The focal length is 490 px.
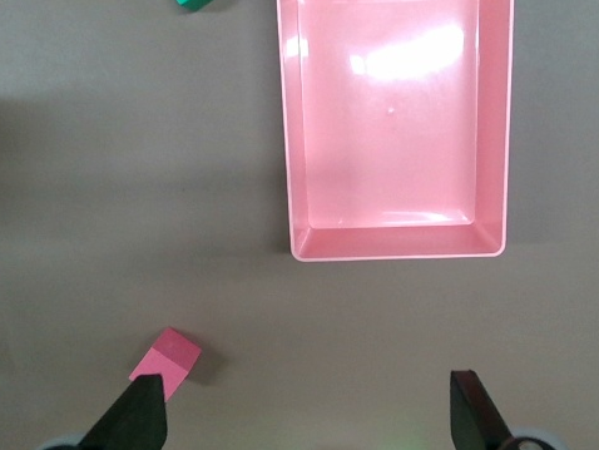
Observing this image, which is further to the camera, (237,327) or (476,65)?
(237,327)

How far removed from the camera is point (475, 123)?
1.924 feet

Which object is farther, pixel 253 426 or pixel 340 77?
pixel 253 426

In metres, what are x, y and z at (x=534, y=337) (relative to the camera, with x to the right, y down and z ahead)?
(0.328, 0.158, 0.656)

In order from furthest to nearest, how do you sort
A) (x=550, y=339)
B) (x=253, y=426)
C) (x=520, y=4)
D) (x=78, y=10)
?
(x=253, y=426) → (x=550, y=339) → (x=78, y=10) → (x=520, y=4)

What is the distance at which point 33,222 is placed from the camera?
2.273 feet

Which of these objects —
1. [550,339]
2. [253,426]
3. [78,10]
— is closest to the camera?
[78,10]

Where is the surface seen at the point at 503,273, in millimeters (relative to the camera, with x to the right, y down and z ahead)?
(275, 66, 636)

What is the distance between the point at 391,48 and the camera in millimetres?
574

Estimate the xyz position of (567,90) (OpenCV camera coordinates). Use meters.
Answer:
(0.330, -0.165, 0.563)

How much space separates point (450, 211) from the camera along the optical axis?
0.622 m

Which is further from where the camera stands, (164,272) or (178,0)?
(164,272)

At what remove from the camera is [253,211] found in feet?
2.142

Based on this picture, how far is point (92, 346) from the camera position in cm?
73.7

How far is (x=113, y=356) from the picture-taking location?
73.8 cm

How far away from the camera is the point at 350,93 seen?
1.954 ft

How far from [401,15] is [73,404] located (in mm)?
725

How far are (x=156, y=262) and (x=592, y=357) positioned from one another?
0.624m

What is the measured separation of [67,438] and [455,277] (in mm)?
638

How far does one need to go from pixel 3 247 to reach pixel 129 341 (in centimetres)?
21.7

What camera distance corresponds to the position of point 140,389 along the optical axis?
0.143 metres

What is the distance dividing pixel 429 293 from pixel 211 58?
42.0cm

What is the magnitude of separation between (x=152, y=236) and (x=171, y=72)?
0.220 metres
